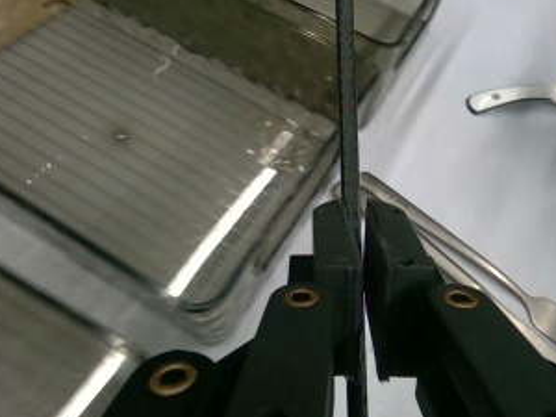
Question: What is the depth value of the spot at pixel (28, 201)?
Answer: The depth of the spot at pixel (28, 201) is 242mm.

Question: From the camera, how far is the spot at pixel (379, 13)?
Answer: The depth of the spot at pixel (379, 13) is 340mm.

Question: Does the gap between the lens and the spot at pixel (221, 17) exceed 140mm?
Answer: yes

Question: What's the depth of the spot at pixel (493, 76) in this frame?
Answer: The camera sees the spot at pixel (493, 76) at a depth of 318mm.

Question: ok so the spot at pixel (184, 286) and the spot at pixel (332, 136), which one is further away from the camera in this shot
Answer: Of the spot at pixel (184, 286) and the spot at pixel (332, 136), the more distant from the viewpoint is the spot at pixel (332, 136).

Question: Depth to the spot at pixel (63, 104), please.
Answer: Relative to the camera, the spot at pixel (63, 104) sits at a depth of 275mm.

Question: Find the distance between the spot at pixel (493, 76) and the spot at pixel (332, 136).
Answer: The distance of the spot at pixel (493, 76) from the spot at pixel (332, 136) is about 161mm.

